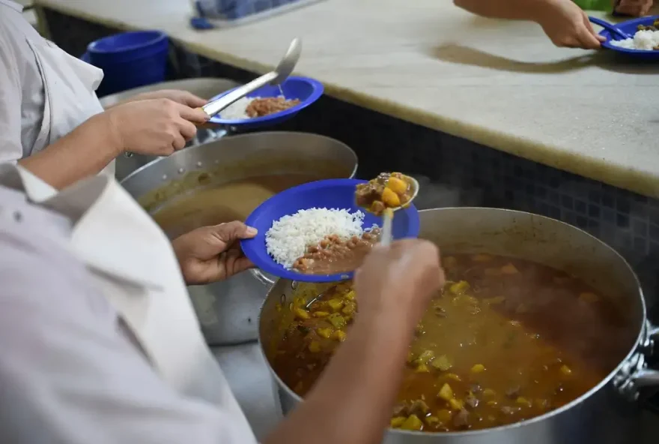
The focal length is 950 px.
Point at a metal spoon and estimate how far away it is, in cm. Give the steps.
Pixel: (259, 81)
Edge pixels: (207, 114), (301, 52)
Size in pixels = √((301 - 207)² + (114 - 52)²) = 113 px
True size ≈ 16.7 cm
Depth = focal length · true size / size in pixels = 950 · 16.7 / 113 = 140.4 cm
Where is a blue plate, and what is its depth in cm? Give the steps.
Pixel: (308, 201)
Edge pixels: (240, 241), (412, 205)
Size in pixels = √((412 - 240)² + (241 - 205)²) = 176 px
True size ≈ 22.8 cm
Depth = focal length · true size / size in pixels = 950 · 22.8 / 176 = 123.1 cm
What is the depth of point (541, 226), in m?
1.12
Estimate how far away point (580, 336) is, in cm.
110.1
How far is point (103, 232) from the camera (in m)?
0.85
